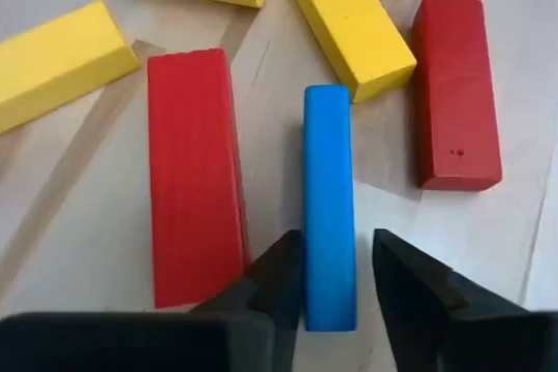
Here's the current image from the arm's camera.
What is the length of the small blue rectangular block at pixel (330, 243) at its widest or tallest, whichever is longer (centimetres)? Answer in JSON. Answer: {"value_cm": 7}
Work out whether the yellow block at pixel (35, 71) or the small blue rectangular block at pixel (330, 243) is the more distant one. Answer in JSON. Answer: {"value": "yellow block"}
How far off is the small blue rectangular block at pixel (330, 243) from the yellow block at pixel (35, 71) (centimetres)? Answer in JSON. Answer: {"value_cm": 12}
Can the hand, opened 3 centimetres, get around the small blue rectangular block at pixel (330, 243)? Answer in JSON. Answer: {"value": true}
